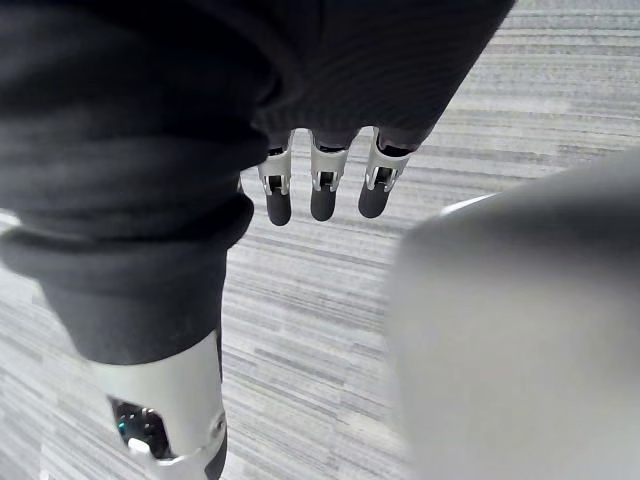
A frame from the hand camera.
Say how much deeper the spot at x=254, y=342 sits than the spot at x=417, y=14.
Around 24.1 inches
What's the straight distance from the spot at x=279, y=435 over to the spot at x=118, y=404?
Around 26.7 inches
delta depth the spot at x=266, y=269 vs the spot at x=118, y=404?
Around 23.4 inches
What's the additional depth of the spot at x=279, y=435 compared with the spot at x=175, y=322?
Around 22.8 inches
Checking: how far is the spot at x=248, y=409 from my camera right now?
Around 26.5 inches
If you measured straight from the spot at x=266, y=269 to the spot at x=417, y=14 with a ruler, what would you get?
Around 24.4 inches
